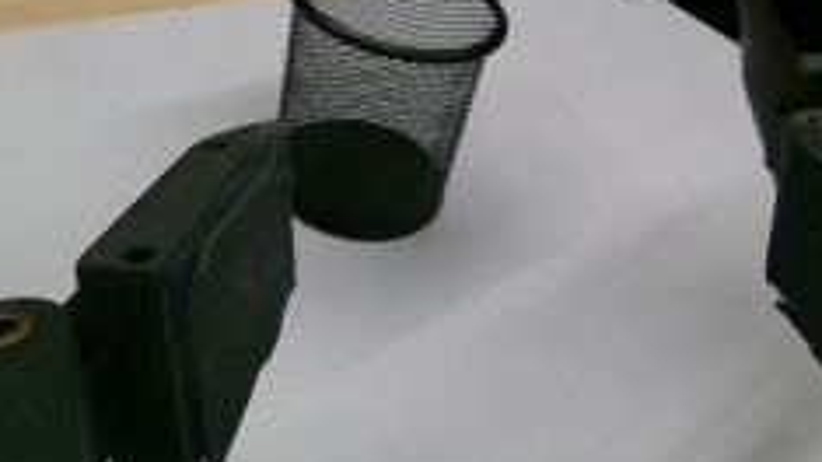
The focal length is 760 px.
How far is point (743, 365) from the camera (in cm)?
33.7
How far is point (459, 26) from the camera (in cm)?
34.0
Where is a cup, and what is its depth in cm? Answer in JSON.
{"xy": [397, 19], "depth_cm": 35.3}
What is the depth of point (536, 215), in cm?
38.2
